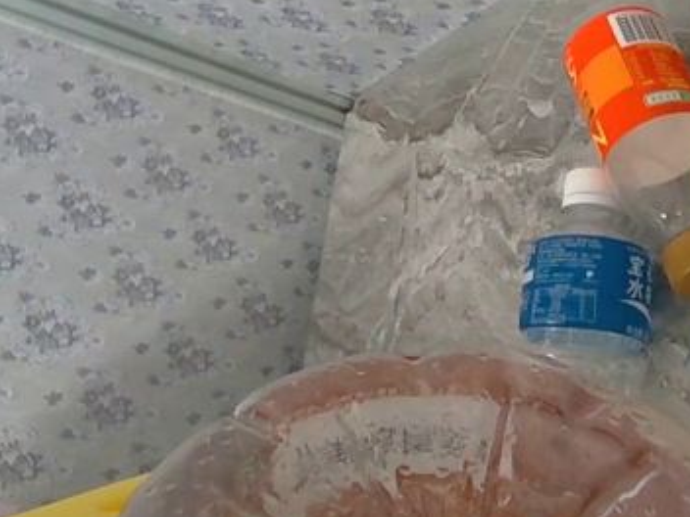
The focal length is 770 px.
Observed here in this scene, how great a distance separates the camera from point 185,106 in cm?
82.4

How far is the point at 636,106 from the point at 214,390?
0.56 m

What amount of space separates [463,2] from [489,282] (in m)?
0.27

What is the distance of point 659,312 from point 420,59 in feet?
1.32

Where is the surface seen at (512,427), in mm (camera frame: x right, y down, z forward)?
(15, 15, 69)

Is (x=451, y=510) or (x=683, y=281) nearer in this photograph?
(x=451, y=510)

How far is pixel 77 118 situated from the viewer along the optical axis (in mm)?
775

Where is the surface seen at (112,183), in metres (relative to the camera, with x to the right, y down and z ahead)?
(-0.227, -0.076, 0.782)

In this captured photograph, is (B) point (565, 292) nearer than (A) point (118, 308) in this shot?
Yes

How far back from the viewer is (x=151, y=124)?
0.81m

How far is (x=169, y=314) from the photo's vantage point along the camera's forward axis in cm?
79.0

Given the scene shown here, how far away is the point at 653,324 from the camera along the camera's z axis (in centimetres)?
37.8

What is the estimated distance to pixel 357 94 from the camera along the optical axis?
0.85 metres

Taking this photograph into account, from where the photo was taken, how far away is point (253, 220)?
2.759 ft

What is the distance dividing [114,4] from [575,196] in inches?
21.82

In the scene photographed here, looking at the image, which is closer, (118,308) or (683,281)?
(683,281)

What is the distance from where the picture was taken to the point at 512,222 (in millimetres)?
511

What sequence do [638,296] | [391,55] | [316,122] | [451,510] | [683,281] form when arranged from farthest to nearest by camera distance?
[316,122], [391,55], [638,296], [683,281], [451,510]

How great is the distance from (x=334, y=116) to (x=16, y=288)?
14.53 inches

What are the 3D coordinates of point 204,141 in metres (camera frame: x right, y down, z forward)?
(-0.147, -0.125, 0.829)

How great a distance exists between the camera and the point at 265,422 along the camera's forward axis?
7.1 centimetres

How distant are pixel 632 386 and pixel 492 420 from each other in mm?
342

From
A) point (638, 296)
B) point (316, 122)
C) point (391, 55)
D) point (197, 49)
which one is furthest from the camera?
point (316, 122)
